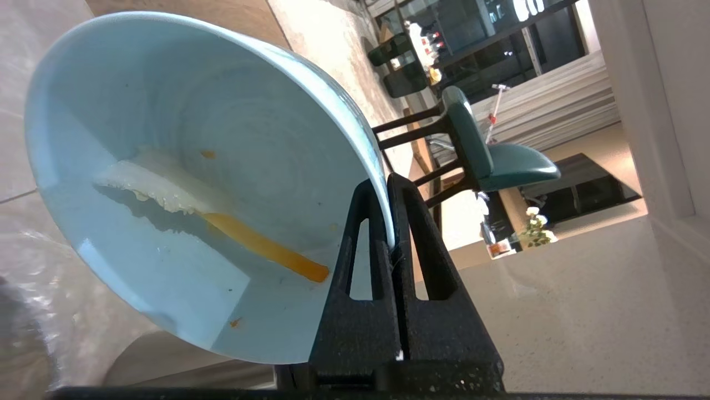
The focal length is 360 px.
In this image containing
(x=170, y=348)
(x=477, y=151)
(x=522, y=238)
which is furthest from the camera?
(x=522, y=238)

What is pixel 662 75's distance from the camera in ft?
1.474

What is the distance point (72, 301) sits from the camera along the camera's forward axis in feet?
1.767

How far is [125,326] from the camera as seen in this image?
1.948 ft

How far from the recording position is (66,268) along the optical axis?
0.549 meters

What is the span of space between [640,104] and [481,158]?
814 mm

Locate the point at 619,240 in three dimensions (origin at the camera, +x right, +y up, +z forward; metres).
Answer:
(0.440, -0.066, 0.595)

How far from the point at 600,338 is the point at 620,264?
0.156 m

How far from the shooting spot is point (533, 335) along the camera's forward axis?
0.505 m

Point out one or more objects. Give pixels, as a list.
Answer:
- light-blue dish (182, 166)
- pale leafy scrap (222, 216)

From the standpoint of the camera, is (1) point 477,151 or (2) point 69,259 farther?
(1) point 477,151

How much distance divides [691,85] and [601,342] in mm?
325

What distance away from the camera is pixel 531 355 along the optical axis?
0.479 meters

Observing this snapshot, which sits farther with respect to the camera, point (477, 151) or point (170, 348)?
point (477, 151)

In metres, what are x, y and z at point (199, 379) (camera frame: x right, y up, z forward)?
(-0.194, -0.219, 0.437)

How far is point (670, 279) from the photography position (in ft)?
1.608

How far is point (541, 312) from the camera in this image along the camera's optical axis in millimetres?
539

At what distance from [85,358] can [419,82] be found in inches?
117.78
